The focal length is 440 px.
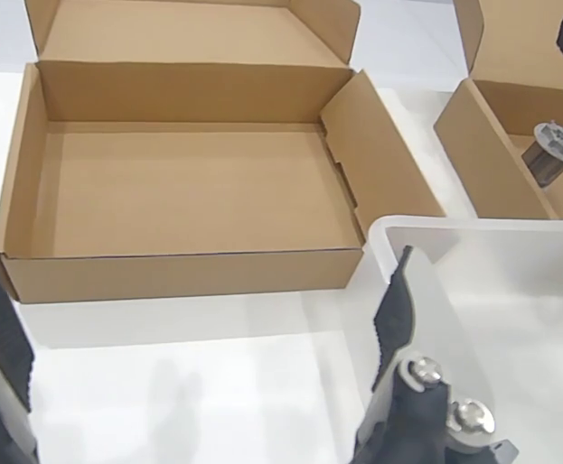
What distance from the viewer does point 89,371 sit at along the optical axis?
276 mm

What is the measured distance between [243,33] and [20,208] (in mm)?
332

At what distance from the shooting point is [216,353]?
0.312 m

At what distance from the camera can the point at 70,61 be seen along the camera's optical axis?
35.5cm

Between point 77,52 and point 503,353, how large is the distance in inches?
18.02

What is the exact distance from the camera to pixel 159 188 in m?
0.386

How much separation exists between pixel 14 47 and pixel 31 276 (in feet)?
4.783

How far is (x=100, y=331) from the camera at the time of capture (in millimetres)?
294

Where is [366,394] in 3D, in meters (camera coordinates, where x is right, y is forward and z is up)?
(0.058, 0.323, -0.113)

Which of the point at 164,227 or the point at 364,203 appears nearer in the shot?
the point at 164,227

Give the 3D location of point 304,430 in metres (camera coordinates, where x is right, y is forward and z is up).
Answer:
(0.016, 0.300, -0.133)

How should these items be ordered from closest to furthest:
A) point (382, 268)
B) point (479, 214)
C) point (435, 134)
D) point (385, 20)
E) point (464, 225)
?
point (382, 268), point (464, 225), point (479, 214), point (435, 134), point (385, 20)

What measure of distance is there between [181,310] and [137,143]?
184 mm

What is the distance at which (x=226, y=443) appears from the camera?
0.916ft

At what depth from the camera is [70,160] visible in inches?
14.63

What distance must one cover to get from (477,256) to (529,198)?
0.097 meters

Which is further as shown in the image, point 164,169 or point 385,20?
point 385,20

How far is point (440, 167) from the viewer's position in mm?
506

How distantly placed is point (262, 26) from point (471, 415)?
0.515m

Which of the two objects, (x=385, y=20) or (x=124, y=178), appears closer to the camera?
(x=124, y=178)

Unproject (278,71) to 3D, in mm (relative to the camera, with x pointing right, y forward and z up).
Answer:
(-2, 437, 158)

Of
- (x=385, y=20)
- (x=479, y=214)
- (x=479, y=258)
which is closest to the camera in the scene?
(x=479, y=258)

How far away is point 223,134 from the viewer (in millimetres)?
449
